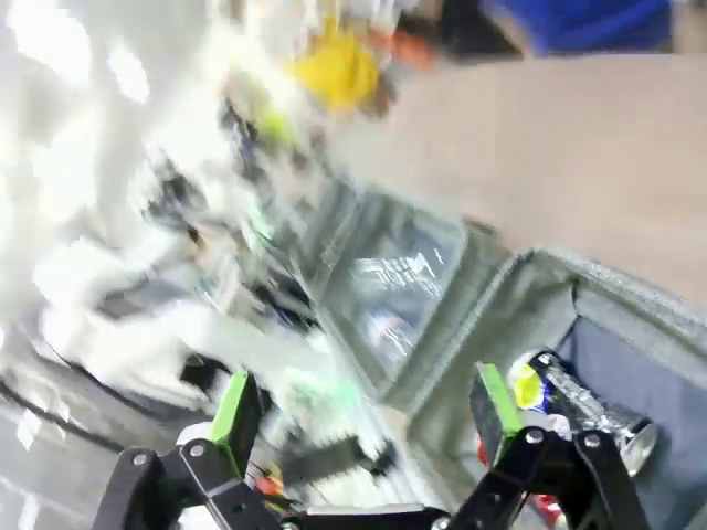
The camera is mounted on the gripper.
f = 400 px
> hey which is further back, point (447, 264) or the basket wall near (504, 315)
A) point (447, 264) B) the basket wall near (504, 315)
A) point (447, 264)
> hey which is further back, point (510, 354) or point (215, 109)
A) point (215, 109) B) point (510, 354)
A) point (215, 109)
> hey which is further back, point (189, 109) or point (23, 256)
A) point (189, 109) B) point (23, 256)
A) point (189, 109)
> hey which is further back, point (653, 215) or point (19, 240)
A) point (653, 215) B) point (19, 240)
B) point (19, 240)
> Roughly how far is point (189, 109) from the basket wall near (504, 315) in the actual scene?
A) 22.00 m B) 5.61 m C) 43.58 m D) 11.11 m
B) 5.61 m
